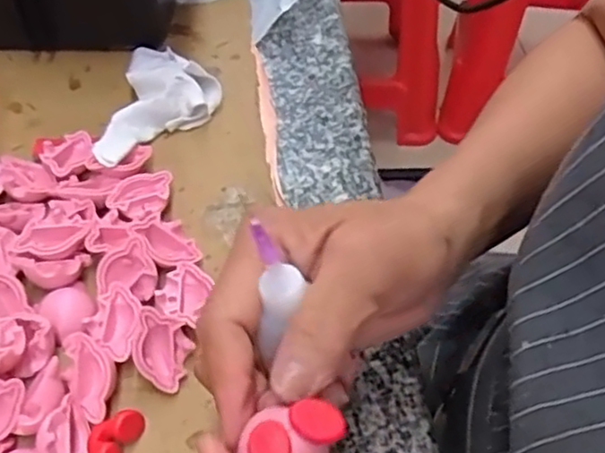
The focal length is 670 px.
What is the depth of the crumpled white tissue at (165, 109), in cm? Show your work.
Endpoints: (166, 48), (116, 164)
Actual span ~ 7.5 cm
Span in pixels = sqrt((166 - 116)**2 + (164 - 48)**2) = 126 px
Depth = focal length * actual span / span in pixels = 670 * 7.5 / 126 = 39.9 cm
